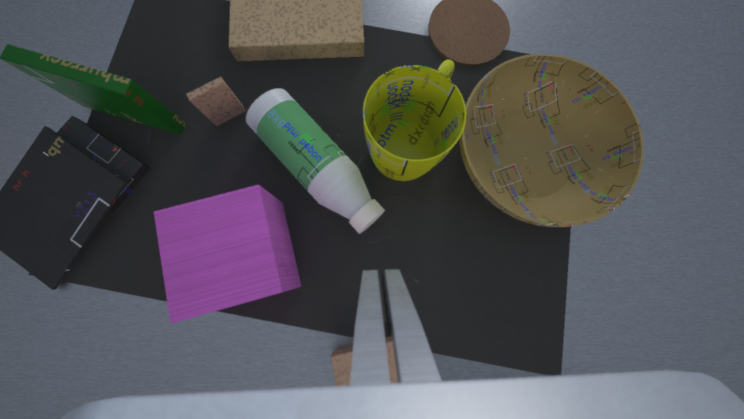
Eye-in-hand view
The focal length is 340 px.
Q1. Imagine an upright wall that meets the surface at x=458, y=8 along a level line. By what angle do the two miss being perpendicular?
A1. 0°

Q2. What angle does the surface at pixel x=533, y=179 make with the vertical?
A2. 90°

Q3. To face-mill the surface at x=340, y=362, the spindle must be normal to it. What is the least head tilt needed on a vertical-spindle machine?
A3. 0°

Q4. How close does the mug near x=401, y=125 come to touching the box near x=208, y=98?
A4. 12.2 cm

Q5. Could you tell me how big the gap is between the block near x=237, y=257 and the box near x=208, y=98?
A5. 9.0 cm

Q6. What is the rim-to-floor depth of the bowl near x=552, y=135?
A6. 4.4 cm

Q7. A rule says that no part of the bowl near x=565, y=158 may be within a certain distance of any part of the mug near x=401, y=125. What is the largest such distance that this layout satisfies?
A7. 0.9 cm

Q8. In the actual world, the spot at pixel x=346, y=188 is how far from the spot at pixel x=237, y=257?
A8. 9.7 cm

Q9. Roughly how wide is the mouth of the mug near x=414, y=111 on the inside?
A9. 7.4 cm

